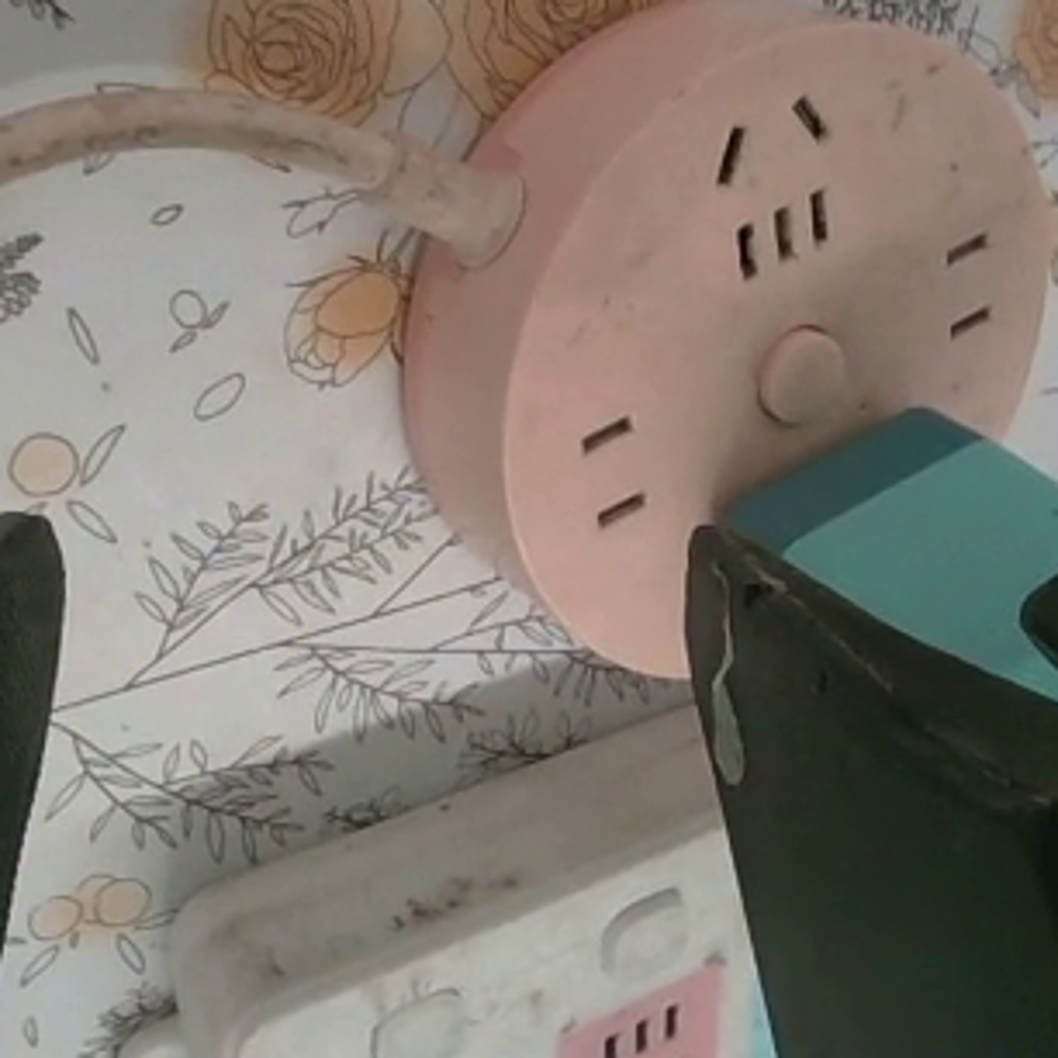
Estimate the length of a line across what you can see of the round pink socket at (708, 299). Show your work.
Actual size: about 9.9 cm
Endpoints: (440, 504), (990, 85)
Size in the image = sqrt((990 - 440)^2 + (504 - 85)^2) = 691 px
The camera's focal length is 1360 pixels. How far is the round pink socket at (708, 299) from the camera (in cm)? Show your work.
Depth = focal length * actual size / size in the image = 1360 * 9.9 / 691 = 19.5 cm
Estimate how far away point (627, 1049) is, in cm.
23.3
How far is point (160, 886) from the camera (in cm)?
21.5
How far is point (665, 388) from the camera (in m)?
0.19
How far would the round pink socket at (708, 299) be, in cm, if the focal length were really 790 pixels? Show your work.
Depth = focal length * actual size / size in the image = 790 * 9.9 / 691 = 11.3 cm
